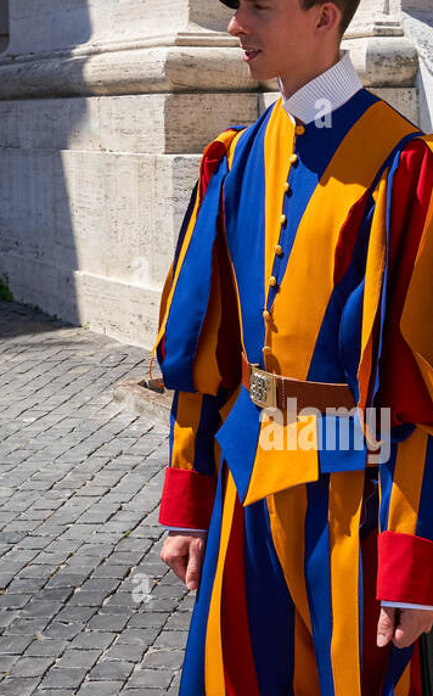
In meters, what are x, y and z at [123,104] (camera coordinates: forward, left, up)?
(10.90, 0.57, 1.51)

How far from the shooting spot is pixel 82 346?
36.1 feet

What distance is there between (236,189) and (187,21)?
798 centimetres

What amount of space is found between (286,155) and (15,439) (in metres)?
5.66

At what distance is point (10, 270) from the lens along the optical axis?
13079 millimetres

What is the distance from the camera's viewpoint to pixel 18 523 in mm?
6838

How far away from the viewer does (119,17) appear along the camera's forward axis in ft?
38.9

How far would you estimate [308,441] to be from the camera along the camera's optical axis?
2.80 metres

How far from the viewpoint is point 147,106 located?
10.5 metres

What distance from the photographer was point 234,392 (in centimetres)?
308

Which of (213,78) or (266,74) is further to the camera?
(213,78)

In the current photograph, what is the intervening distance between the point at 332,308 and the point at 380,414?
0.19m

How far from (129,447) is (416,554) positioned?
216 inches

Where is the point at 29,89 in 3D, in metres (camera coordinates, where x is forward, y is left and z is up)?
(12.72, 1.34, 1.85)

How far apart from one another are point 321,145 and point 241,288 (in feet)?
0.97

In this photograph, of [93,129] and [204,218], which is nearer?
[204,218]

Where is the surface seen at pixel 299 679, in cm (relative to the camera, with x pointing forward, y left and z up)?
(291, -14, -57)

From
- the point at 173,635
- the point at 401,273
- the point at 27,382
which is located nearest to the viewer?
the point at 401,273

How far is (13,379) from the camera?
32.9 feet

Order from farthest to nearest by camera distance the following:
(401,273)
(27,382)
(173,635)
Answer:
1. (27,382)
2. (173,635)
3. (401,273)

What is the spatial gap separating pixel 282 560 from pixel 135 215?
793cm

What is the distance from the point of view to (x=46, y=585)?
5.97 metres

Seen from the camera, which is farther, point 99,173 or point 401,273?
point 99,173
